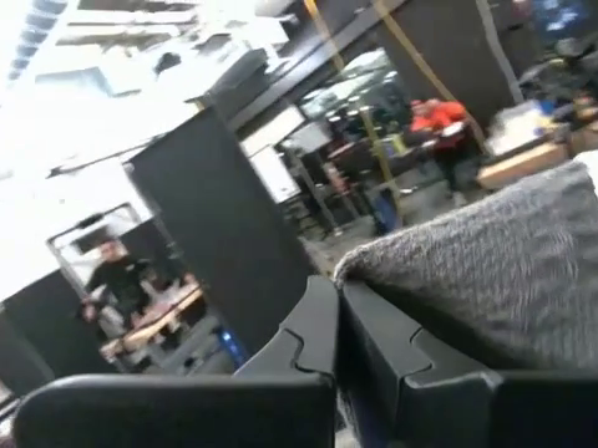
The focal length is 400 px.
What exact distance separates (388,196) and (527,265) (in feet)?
14.32

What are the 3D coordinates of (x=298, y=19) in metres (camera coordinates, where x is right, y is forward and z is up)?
(-0.007, 4.061, 2.064)

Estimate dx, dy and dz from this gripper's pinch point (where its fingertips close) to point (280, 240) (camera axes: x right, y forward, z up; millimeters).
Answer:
(-89, 1655, -54)

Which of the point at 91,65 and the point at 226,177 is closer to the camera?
the point at 226,177

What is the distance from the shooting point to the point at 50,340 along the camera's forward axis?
3327 mm

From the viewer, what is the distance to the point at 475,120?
145.24 inches

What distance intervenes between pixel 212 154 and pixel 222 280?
1.807ft

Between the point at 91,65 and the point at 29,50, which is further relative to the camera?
the point at 91,65

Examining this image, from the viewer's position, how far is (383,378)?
0.07 meters

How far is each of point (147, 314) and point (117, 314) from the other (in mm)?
234

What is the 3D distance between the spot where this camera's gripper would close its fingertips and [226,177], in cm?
163.1

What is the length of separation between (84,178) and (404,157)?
10.244 feet

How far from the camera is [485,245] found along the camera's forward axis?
10.2 cm

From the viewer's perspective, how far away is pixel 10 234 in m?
3.55

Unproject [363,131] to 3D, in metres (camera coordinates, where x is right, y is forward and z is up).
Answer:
(0.672, 4.241, 0.972)

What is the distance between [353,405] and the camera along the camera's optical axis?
8.8 cm

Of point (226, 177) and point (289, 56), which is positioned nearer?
point (226, 177)

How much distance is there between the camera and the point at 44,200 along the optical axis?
12.056 ft

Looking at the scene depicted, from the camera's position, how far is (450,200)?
4047 millimetres

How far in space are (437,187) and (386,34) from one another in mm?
1555

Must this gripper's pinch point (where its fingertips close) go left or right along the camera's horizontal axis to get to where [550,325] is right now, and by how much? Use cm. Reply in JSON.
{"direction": "right", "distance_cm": 5.0}

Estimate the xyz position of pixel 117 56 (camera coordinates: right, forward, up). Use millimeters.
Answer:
(-1466, 3243, 1354)

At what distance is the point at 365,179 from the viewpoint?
14.463ft

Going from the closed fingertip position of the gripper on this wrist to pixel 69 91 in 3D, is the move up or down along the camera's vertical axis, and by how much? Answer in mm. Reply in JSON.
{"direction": "up", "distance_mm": 1023}

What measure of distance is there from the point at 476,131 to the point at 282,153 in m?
2.11
